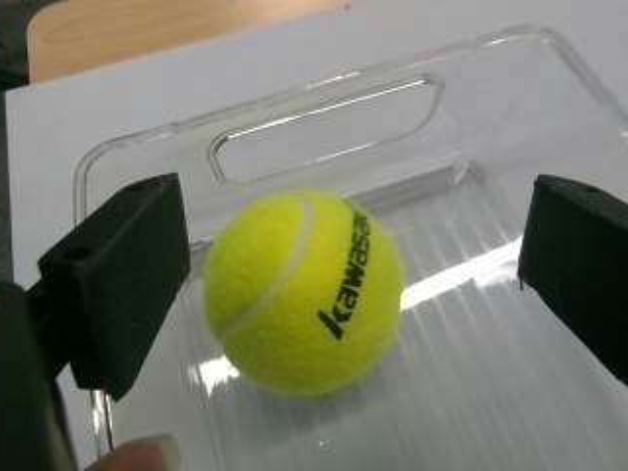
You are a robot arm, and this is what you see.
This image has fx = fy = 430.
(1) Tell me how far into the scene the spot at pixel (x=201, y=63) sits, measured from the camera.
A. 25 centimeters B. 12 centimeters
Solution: A. 25 centimeters
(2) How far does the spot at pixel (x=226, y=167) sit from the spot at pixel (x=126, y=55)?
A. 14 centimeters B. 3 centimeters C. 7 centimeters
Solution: A. 14 centimeters
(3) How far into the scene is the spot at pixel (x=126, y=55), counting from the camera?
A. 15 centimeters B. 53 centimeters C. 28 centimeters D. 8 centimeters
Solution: C. 28 centimeters
